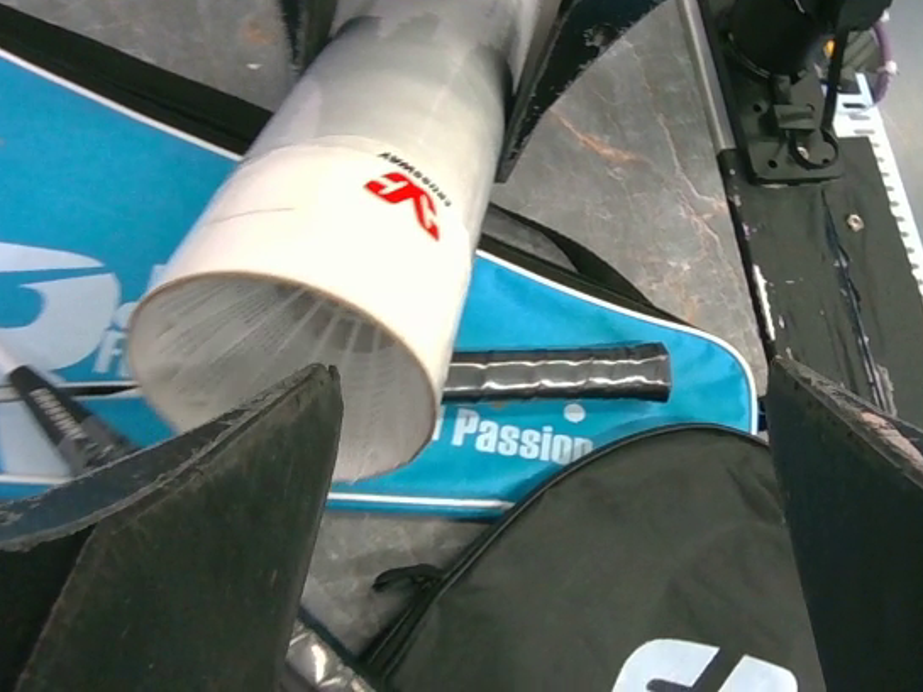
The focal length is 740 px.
### Which half of the picture would contain the long white tube at (317, 273), left or right, after a flip that keeps the left and right edges where they are?
left

### If I drag the long white tube at (317, 273) straight away from the grey racket handle at (615, 371), which way does it move in the image, right or left?
left

### Which side of centre, right or left, is the only one the part of the black cover at (635, 557) is present in?
right

